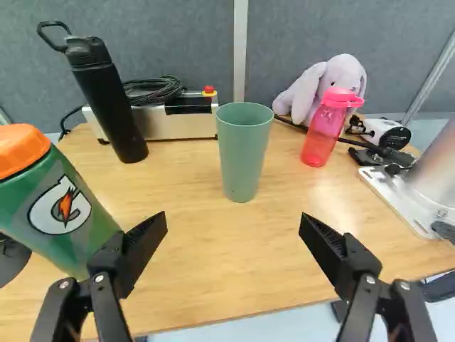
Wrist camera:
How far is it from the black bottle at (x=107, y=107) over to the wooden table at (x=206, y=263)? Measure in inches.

Roughly 14.2 in

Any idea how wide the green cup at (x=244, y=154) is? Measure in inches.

Roughly 2.9 in

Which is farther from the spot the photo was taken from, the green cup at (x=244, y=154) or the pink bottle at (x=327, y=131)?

The pink bottle

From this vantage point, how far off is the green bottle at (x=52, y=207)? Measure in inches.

Roughly 5.8 in

